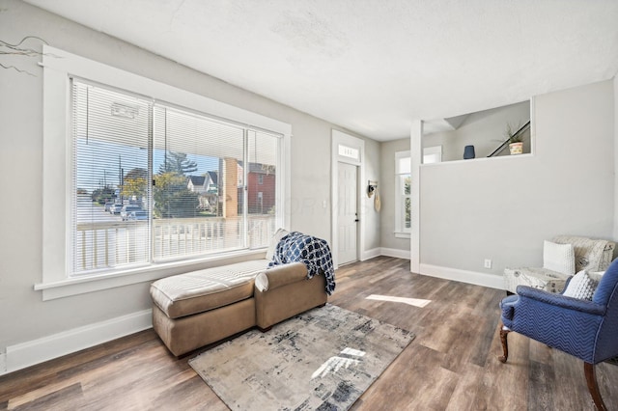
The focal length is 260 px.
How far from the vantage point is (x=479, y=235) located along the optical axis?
381 cm

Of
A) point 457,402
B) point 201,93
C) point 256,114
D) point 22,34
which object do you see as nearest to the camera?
point 457,402

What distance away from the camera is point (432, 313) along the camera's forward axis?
111 inches

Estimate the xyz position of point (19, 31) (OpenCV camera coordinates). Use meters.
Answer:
(-2.09, -1.26, 1.85)

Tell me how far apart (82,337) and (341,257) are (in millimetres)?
3732

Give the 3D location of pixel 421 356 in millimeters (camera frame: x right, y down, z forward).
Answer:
(888, 1193, 2020)

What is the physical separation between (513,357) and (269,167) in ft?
10.5

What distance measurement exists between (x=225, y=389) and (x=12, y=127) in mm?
2344

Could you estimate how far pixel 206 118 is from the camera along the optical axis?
2906 millimetres

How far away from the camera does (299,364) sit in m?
1.91

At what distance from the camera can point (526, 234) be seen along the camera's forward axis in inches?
135

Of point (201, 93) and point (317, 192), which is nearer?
point (201, 93)

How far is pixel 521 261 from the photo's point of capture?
3.47 meters

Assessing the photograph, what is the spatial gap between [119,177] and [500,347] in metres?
3.61

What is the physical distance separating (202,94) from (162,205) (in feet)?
4.26

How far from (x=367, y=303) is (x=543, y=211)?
8.51ft

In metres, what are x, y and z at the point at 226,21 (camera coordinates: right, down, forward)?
(-0.65, -1.45, 2.02)

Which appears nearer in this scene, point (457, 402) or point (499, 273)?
point (457, 402)

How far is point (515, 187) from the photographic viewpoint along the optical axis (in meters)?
3.52

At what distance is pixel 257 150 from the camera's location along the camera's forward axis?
3.44 metres

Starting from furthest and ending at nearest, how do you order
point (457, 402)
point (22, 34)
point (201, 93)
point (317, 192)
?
point (317, 192), point (201, 93), point (22, 34), point (457, 402)

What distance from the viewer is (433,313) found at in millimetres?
2822

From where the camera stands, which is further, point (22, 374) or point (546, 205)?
point (546, 205)
